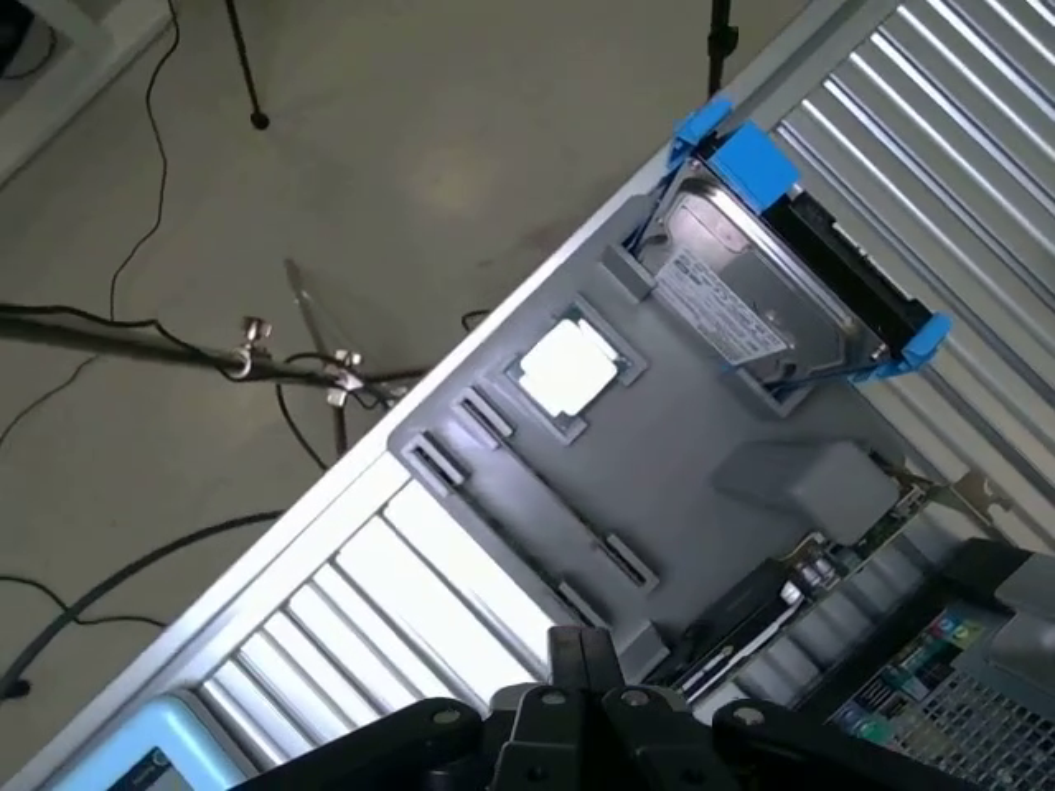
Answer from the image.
If columns are counted from the image's right edge, is the pale square chip at (567, 366)'s column number minus the hard drive's negative or positive?
Positive.
Should a centred tool travel towards or away from the left side of the frame to grab the hard drive?
Away from.
After flipping this image so top swaps with bottom, is the grey tray at (711, 419) on the right or left?
Right.
If a laser pointer's dot moved from the pale square chip at (567, 366) to the blue bracket on a screen displaying this picture, would it travel left or right?
Right.
